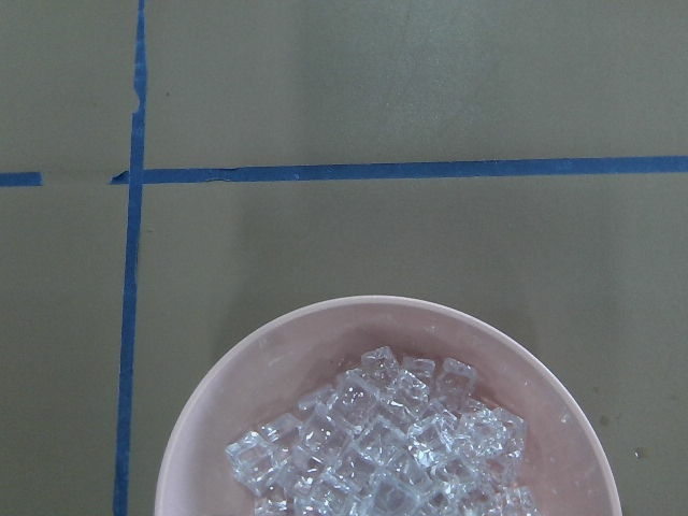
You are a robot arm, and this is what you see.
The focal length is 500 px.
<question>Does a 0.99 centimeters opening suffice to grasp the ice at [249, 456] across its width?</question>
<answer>No.</answer>
